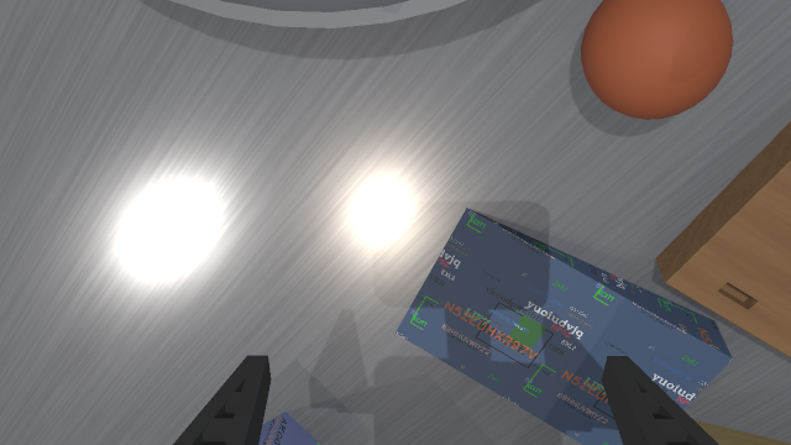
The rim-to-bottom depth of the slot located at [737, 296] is 0.2 inches.
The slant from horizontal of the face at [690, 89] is 29°.
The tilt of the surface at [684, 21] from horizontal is 36°.
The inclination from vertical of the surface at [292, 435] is 0°.
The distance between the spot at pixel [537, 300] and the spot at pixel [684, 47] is 4.4 inches.
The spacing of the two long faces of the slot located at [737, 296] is 0.2 inches.
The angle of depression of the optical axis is 60°.
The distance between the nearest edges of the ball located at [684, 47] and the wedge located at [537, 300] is 2.4 inches.
